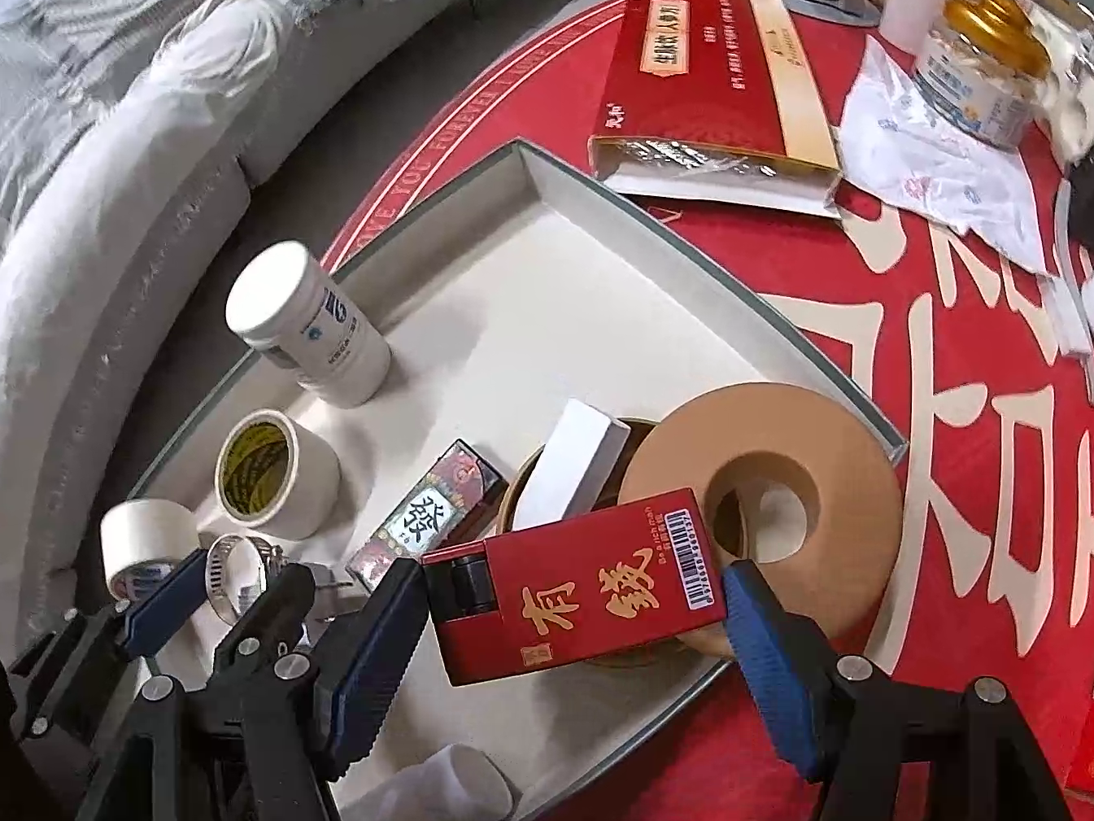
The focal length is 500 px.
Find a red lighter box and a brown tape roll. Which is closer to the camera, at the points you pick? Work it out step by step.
Red lighter box: pixel (577, 587), depth ≈ 10.9 cm
Brown tape roll: pixel (764, 496), depth ≈ 14.6 cm
Compare the depths: 10.9 < 14.6
Closer to the camera: red lighter box
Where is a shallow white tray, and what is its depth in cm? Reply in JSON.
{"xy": [536, 163], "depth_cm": 20.3}
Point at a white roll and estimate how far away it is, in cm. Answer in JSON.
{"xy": [152, 535], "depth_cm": 14.8}
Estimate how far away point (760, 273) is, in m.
0.202
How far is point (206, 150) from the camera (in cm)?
52.2
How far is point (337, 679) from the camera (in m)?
0.069
